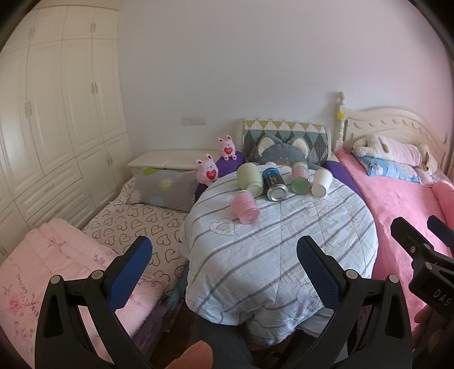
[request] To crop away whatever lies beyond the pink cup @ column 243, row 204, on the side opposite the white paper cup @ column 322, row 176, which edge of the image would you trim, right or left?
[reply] Left.
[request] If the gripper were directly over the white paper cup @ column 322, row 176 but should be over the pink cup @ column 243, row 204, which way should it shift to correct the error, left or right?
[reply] Left.
